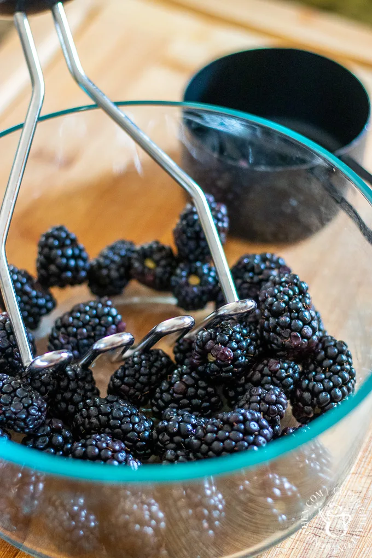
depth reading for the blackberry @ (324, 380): 27.2 cm
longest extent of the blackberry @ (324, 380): 2.7 cm
